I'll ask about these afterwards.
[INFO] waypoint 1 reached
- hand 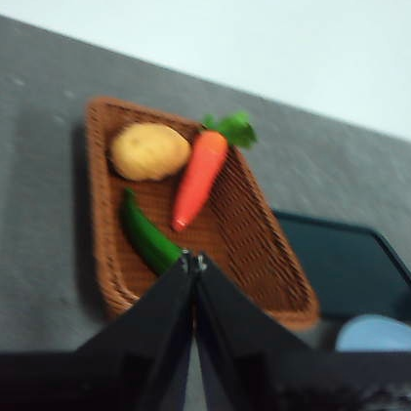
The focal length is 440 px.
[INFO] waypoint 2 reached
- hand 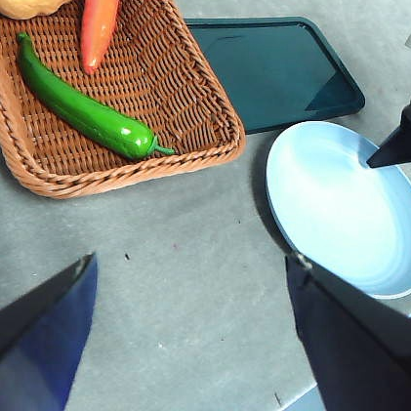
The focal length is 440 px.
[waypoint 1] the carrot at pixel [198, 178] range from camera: 48.0 centimeters.
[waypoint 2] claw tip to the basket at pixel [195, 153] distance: 21.4 centimeters.
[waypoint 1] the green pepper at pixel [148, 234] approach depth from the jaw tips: 24.5 centimeters.
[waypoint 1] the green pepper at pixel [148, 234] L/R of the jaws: Left.
